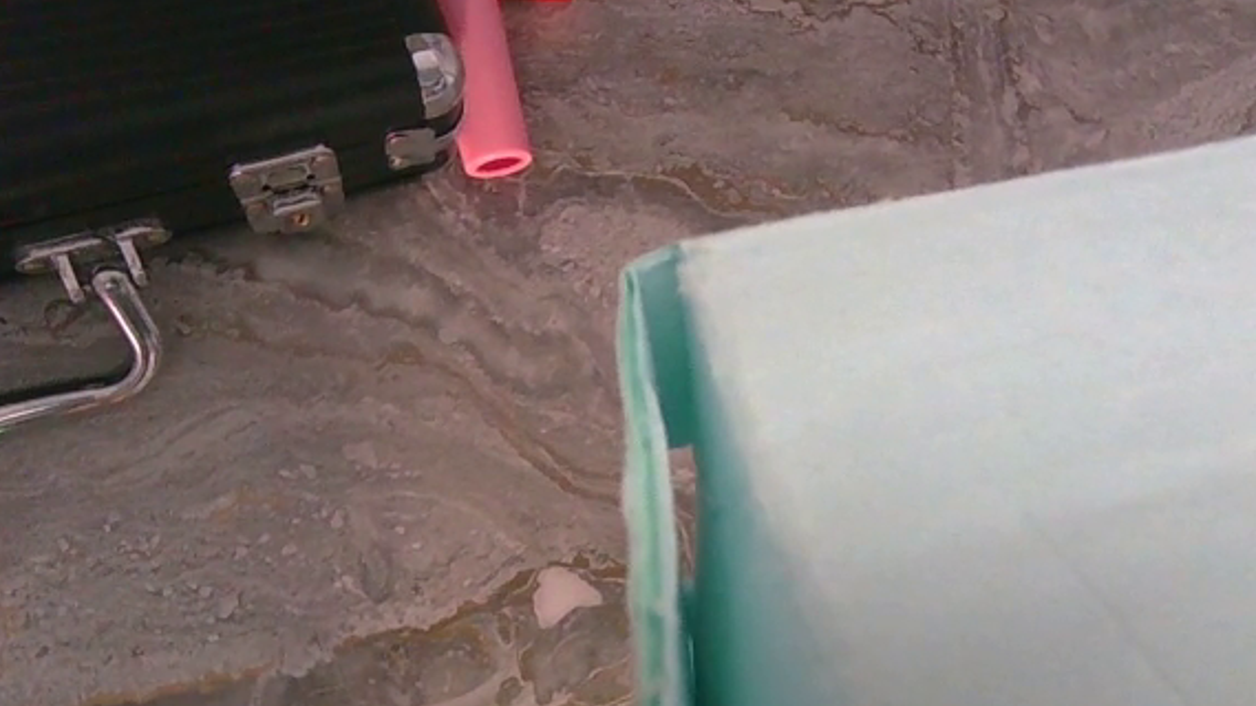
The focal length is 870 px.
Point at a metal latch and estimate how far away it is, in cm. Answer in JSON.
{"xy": [290, 193], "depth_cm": 23.4}
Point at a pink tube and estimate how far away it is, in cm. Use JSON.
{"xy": [497, 148], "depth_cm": 27.0}
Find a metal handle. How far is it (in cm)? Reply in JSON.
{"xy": [113, 285], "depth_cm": 22.5}
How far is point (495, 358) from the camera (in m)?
0.282
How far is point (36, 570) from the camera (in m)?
0.235
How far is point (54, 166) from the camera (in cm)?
19.4
